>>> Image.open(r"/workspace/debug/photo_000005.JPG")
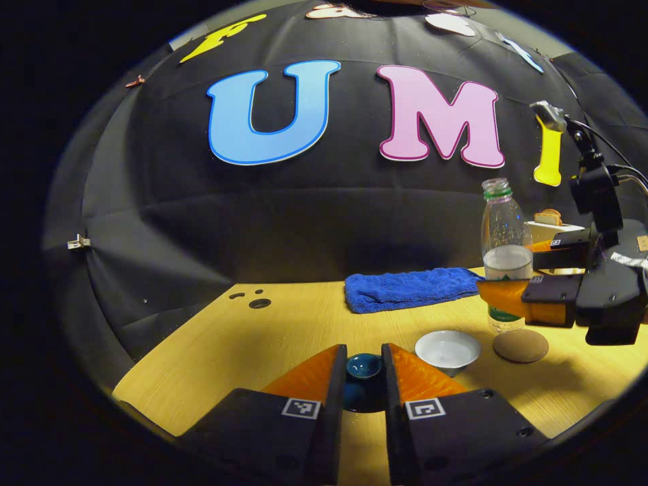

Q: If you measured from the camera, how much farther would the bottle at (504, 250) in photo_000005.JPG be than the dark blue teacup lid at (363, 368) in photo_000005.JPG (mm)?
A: 39 millimeters.
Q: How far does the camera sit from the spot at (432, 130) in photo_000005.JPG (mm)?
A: 372 millimeters.
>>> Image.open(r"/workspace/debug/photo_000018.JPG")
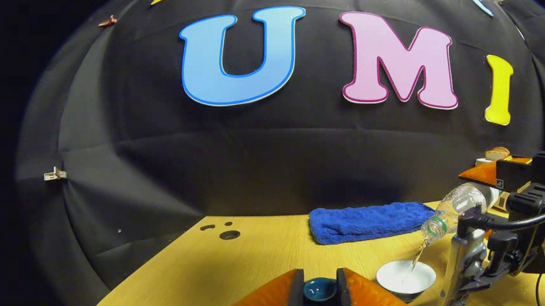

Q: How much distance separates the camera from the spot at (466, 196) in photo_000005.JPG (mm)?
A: 423 millimeters.
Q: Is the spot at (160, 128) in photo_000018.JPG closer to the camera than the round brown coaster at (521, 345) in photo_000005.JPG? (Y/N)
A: N.
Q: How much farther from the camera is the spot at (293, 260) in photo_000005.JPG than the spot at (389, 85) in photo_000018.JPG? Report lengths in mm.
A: 118 millimeters.
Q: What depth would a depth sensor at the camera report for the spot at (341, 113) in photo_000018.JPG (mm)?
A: 439 millimeters.
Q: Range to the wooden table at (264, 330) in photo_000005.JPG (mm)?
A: 351 millimeters.
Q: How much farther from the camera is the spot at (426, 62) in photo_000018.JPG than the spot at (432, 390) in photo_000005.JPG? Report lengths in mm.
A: 300 millimeters.
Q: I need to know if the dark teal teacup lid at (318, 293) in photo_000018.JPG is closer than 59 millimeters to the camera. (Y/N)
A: N.
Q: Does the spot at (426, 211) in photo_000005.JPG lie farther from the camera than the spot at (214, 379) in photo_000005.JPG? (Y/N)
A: Y.
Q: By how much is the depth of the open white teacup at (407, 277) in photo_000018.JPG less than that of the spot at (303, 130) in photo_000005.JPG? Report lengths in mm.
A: 217 millimeters.
